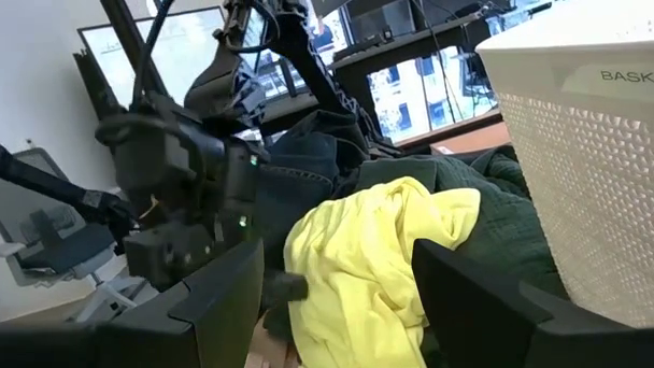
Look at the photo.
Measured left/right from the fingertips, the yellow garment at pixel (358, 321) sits 2.5 cm right.
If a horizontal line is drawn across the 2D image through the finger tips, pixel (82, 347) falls below it.
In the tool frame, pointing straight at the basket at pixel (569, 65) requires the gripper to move up.
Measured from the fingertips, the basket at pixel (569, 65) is 10.5 cm away.
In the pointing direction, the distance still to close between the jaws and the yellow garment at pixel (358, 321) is 11.9 cm.
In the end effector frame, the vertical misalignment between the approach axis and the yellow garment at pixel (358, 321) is 12.6 cm down.
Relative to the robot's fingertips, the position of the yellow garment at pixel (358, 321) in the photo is lower.
